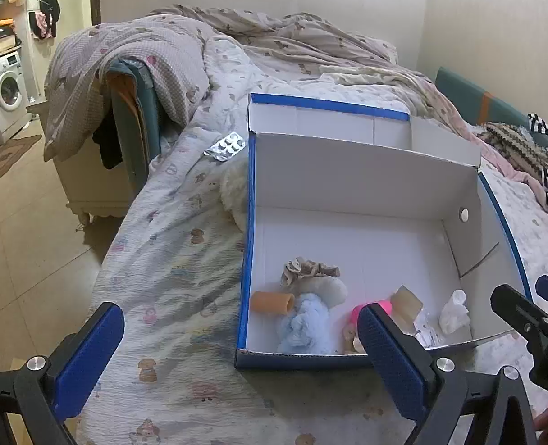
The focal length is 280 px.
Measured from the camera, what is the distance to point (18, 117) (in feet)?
5.518

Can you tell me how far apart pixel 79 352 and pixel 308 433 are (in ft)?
0.777

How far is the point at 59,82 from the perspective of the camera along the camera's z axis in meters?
0.495

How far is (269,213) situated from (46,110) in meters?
0.741

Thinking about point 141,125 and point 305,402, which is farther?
point 141,125

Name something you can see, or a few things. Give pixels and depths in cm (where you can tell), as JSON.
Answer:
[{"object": "bed", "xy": [171, 240], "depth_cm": 35.3}, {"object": "washing machine", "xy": [8, 88]}, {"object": "orange roll", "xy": [271, 301], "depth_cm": 27.9}, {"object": "foil pill strip", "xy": [224, 146], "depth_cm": 56.0}]

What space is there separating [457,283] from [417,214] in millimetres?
125

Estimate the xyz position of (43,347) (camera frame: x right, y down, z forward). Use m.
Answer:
(-0.737, 0.417, 0.606)

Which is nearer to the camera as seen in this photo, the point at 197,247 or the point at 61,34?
the point at 197,247

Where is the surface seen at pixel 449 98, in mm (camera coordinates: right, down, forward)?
(1014, -686, 1233)

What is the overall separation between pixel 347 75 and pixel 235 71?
0.521 metres

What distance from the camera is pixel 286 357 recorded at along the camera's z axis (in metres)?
0.169

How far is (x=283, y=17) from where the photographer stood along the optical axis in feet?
4.202

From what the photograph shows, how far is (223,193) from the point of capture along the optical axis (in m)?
0.417

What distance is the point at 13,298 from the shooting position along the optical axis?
0.686 m

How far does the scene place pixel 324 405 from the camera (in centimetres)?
23.1

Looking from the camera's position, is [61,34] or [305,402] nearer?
[305,402]

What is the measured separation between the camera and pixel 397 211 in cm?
39.3
